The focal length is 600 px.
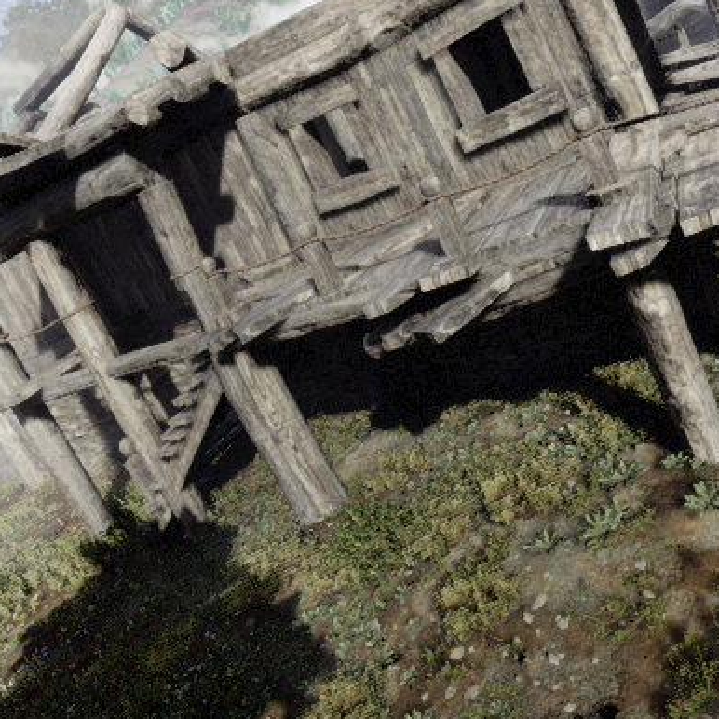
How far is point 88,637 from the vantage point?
28.4ft

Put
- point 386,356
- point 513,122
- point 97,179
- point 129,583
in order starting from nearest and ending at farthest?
1. point 386,356
2. point 513,122
3. point 97,179
4. point 129,583

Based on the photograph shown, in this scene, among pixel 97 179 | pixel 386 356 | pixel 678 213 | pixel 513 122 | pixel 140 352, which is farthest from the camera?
pixel 140 352

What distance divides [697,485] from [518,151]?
4248mm

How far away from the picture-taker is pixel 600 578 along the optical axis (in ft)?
16.3

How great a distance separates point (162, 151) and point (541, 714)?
8.69 m

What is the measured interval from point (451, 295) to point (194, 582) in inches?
207

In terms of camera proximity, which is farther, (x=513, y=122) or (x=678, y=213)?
(x=513, y=122)

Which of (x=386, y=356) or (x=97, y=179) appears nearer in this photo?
(x=386, y=356)

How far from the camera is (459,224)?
216 inches

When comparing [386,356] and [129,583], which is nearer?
[386,356]

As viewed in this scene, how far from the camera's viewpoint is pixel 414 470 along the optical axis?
7.78 m

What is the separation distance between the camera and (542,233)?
4962 mm

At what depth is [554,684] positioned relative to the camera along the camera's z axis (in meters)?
4.44

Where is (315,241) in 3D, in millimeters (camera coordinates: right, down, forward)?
(-433, -1268, 6280)

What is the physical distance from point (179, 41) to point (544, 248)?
5.74 metres

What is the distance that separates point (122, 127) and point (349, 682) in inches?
232

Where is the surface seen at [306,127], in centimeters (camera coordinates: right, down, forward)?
(-72, -329, 828)

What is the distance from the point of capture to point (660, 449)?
581 centimetres

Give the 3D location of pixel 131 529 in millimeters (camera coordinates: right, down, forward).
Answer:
(-3608, 2691, 10407)

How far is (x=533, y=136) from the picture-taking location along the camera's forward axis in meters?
6.80

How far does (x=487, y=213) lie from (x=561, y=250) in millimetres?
1690

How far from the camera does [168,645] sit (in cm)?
745
